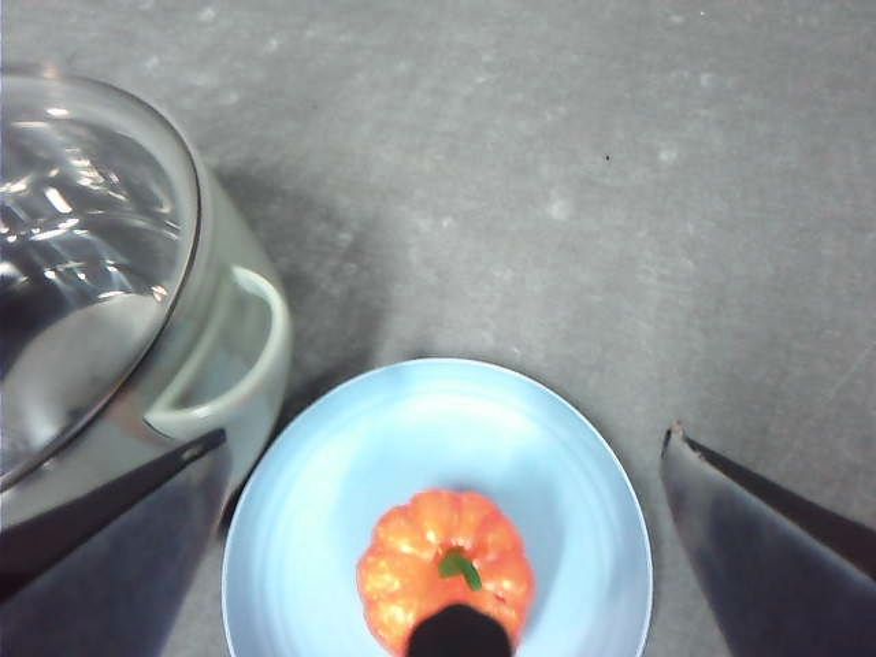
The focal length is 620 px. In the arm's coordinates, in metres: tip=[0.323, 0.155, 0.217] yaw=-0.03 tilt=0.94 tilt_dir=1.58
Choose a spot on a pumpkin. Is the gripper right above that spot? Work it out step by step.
Pumpkin: pixel (444, 570)
Going straight down, the gripper lands at: (461, 577)
Gap right in the picture ≈ -0.007 m
Gap up in the picture ≈ 0.003 m
Picture right, in the arm's axes = (cos(yaw), sin(yaw)) = (cos(-0.03), sin(-0.03)) = (1.000, -0.030)
Picture up, in the arm's axes = (-sin(yaw), cos(yaw)) = (0.030, 1.000)
Move = gap right × picture right + gap up × picture up = -0.007 × (1.000, -0.030) + 0.003 × (0.030, 1.000) = (-0.007, 0.003) m
Goal = tip + move = (0.323, 0.155) + (-0.007, 0.003) = (0.316, 0.158) m
Length of the move = √((-0.007)² + 0.003²) = 0.008 m
Lined up (within 0.02 m)? 0.008 < 0.02, so yes
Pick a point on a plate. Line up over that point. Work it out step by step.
Plate: pixel (561, 452)
Going straight down, the gripper lands at: (461, 577)
Gap right in the picture ≈ 0.053 m
Gap up in the picture ≈ 0.072 m
Picture right, in the arm's axes = (cos(yaw), sin(yaw)) = (cos(-0.03), sin(-0.03)) = (1.000, -0.030)
Picture up, in the arm's axes = (-sin(yaw), cos(yaw)) = (0.030, 1.000)
Move = gap right × picture right + gap up × picture up = 0.053 × (1.000, -0.030) + 0.072 × (0.030, 1.000) = (0.055, 0.070) m
Goal = tip + move = (0.323, 0.155) + (0.055, 0.070) = (0.378, 0.225) m
Length of the move = √(0.055² + 0.070²) = 0.089 m
Lined up before the move (within 0.02 m)? 0.089 ≥ 0.02, so no
